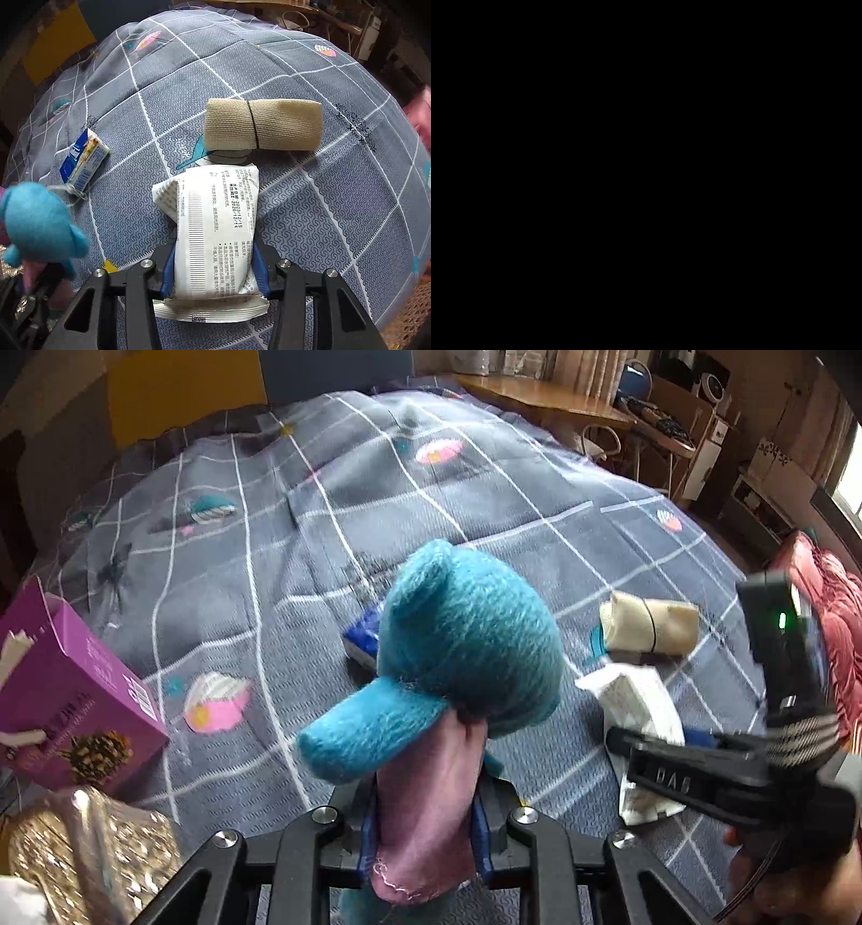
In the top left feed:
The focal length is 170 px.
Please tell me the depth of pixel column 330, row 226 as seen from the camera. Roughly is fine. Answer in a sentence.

Relative to the camera, pixel column 330, row 226 sits at a depth of 0.11m.

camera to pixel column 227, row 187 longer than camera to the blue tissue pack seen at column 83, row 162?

no

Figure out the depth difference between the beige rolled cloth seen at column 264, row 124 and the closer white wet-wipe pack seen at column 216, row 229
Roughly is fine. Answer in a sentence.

The beige rolled cloth seen at column 264, row 124 is farther from the camera than the white wet-wipe pack seen at column 216, row 229 by 0.03m.

